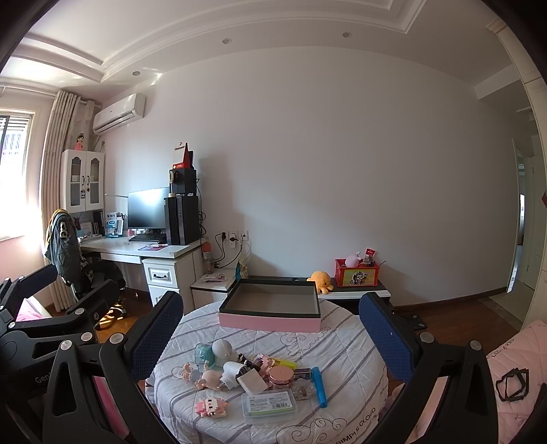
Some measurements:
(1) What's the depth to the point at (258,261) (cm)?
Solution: 180.0 centimetres
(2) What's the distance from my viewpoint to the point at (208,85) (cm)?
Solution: 162.9 centimetres
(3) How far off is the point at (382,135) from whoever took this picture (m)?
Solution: 1.503 metres
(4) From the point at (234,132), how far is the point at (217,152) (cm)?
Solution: 23.1 centimetres
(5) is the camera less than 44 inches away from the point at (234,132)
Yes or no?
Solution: no
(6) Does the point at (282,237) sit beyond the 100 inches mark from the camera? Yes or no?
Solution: no
